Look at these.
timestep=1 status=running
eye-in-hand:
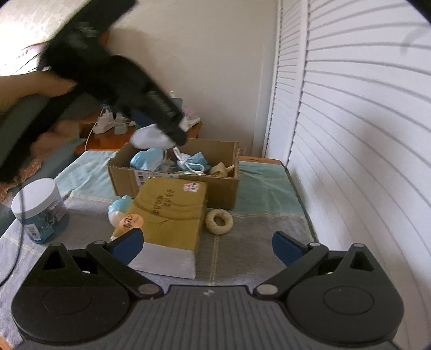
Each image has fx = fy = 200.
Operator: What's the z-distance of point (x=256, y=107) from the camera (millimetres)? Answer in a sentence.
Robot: I'd say 931mm.
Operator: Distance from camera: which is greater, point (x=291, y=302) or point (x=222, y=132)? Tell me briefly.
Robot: point (x=222, y=132)
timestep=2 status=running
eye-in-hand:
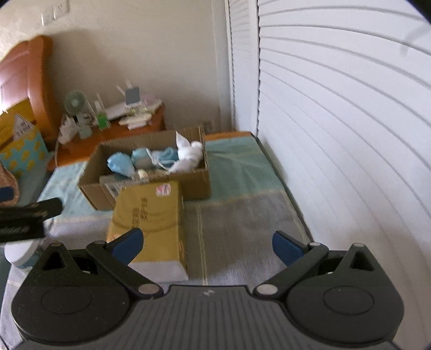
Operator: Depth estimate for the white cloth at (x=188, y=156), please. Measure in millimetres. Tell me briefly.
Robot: Depth: 321mm.
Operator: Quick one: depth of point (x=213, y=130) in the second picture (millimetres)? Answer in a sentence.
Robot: It's about 1067mm away.
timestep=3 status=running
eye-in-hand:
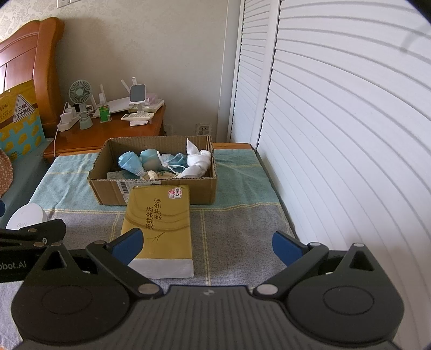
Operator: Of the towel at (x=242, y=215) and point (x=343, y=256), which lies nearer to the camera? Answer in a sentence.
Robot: Point (x=343, y=256) is closest.
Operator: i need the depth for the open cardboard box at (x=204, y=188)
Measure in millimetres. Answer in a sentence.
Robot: Its depth is about 332mm.
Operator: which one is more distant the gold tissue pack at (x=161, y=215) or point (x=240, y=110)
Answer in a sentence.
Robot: Point (x=240, y=110) sits farther back.
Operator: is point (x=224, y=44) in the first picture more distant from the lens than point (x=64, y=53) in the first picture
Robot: yep
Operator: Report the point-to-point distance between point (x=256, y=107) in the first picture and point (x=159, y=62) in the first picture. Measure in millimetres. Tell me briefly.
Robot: approx 538mm
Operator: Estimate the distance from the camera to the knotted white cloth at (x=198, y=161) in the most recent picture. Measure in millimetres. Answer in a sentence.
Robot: The depth is 349mm.
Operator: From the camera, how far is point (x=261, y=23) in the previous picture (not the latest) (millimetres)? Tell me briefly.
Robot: Looks like 294mm.
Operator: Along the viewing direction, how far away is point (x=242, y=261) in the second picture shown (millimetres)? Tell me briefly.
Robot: Approximately 244mm.
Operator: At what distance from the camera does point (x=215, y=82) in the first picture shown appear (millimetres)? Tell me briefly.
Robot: 884mm from the camera.
